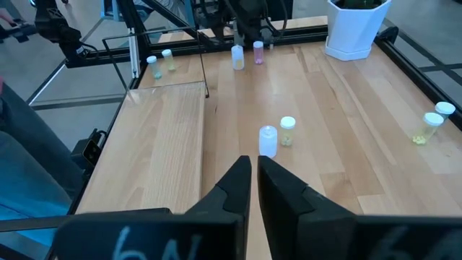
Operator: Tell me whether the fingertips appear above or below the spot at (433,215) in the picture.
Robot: In the picture, the fingertips are above the spot at (433,215).
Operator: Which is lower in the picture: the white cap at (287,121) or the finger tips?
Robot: The finger tips are lower in the picture.
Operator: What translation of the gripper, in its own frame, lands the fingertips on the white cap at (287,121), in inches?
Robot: Using the gripper's own axes, the move from the fingertips to the white cap at (287,121) is 3.8 in to the right, 3.3 in down and 12.3 in forward.
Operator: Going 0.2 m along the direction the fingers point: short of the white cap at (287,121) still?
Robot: Yes
